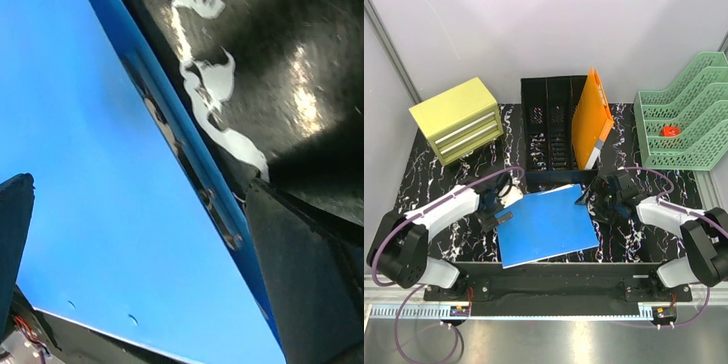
In this image, the folder at (80, 162) sits on the gripper's left.
Counting only the direction the gripper points, the folder at (80, 162) is ahead of the jaw tips by 4 cm.
